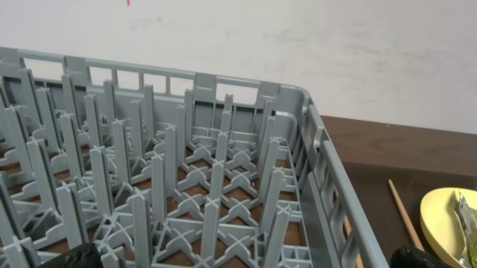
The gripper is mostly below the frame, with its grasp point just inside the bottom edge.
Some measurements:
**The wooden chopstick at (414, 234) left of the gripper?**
no

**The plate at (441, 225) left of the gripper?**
no

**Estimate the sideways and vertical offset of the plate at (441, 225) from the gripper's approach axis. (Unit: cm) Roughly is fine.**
24 cm right, 16 cm down

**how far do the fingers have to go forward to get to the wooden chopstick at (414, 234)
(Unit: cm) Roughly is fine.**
20 cm

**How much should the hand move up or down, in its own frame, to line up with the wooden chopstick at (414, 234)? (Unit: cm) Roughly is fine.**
16 cm down

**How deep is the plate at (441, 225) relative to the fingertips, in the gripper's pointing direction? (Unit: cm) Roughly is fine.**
22 cm

